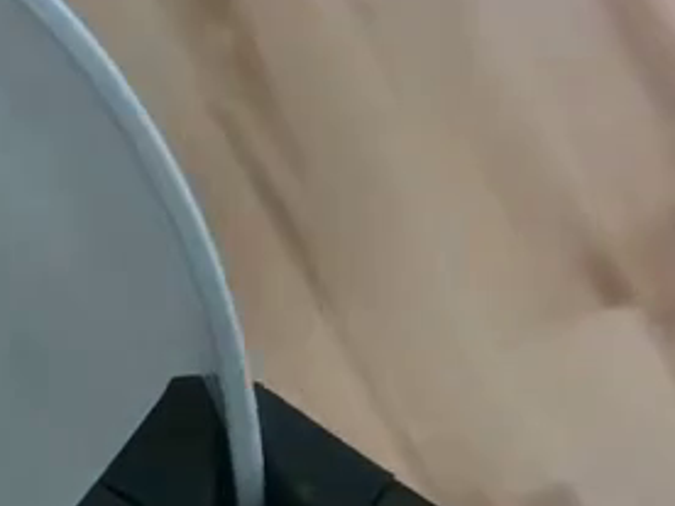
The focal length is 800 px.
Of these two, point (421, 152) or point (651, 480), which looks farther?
point (651, 480)

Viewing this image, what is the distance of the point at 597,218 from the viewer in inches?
10.89

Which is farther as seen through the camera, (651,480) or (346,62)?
(651,480)

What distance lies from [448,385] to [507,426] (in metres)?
0.024

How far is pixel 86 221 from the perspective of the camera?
0.347ft

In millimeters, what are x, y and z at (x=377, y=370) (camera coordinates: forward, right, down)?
(270, 12, 39)

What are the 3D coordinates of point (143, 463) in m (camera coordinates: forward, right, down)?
(0.076, -0.019, 0.021)

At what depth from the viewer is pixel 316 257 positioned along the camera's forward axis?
0.263 meters

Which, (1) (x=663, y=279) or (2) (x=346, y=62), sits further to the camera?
(1) (x=663, y=279)

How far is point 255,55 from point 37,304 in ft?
0.515

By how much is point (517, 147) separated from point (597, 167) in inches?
1.03

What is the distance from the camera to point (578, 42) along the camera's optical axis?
0.270 m

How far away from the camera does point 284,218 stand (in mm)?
260

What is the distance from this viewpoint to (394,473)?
274 millimetres

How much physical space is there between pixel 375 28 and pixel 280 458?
20.0cm

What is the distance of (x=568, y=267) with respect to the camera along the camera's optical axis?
0.908ft

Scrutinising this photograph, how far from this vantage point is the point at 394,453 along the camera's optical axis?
273 mm

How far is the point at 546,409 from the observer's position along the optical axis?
0.280 m

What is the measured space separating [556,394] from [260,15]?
15.6cm

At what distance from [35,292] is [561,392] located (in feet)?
0.679

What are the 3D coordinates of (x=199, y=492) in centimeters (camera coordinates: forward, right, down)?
(7.1, -1.2, 2.2)
